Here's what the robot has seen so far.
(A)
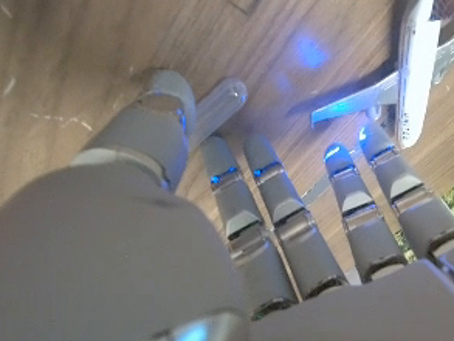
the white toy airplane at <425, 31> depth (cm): 14
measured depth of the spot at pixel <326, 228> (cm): 34
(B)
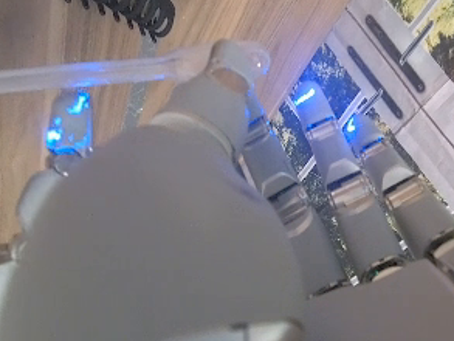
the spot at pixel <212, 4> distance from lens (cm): 38
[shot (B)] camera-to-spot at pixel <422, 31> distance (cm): 40
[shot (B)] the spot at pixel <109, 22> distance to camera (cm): 35
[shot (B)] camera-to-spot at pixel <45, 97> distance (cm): 39
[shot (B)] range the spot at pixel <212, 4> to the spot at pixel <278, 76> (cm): 18
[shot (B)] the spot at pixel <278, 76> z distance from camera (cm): 54
